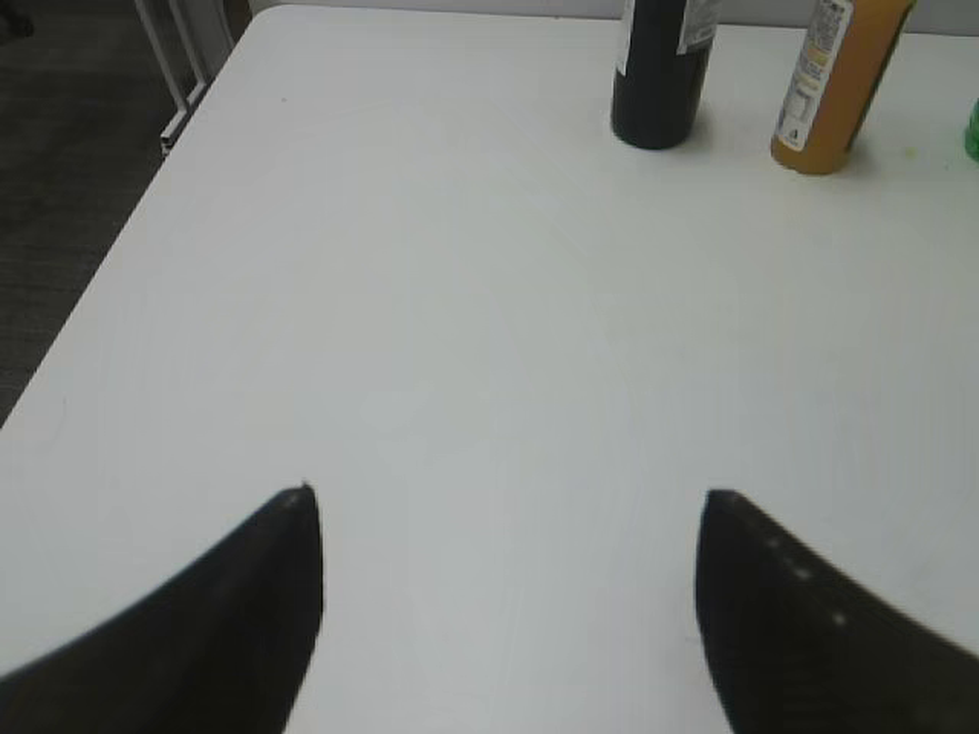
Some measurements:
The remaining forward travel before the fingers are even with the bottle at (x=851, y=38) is 37.7 centimetres.
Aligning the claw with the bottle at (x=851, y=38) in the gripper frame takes 20.5 centimetres to the right and 8.2 centimetres up.
